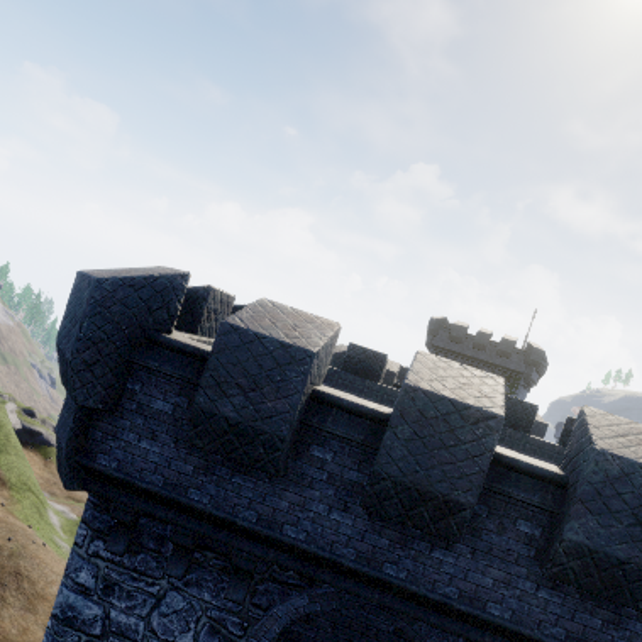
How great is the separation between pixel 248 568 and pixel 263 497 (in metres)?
1.11

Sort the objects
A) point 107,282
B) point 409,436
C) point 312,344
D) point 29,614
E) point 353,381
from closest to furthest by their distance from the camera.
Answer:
point 409,436 < point 312,344 < point 107,282 < point 353,381 < point 29,614

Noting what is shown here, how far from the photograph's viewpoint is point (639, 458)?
20.6 feet

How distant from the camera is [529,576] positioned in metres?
6.70

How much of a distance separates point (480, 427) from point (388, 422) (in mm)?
1155

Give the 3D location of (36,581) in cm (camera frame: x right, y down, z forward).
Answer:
(-1475, 1377, 2788)

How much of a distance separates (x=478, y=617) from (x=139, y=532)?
5.22 metres

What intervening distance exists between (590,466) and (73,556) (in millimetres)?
7872

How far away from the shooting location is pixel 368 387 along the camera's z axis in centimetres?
1729

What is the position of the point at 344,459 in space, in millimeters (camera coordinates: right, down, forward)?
(350, 1974, 7355)

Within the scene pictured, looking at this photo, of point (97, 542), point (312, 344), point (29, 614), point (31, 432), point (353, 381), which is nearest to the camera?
point (312, 344)

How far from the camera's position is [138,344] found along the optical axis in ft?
26.6

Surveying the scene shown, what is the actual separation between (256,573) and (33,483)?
36413 mm

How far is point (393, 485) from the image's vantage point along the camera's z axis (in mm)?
6734

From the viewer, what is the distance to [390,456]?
22.1 ft

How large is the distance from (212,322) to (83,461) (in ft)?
12.5

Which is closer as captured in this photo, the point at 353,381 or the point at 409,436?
the point at 409,436

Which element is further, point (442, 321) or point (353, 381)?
point (442, 321)

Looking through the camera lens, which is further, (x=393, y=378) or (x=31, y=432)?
(x=31, y=432)

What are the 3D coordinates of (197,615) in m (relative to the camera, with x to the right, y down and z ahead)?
(-1.89, 4.57, 7.99)

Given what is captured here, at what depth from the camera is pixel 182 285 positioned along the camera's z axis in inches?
329

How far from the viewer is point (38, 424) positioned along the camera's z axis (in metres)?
55.9

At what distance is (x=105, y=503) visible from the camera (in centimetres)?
847
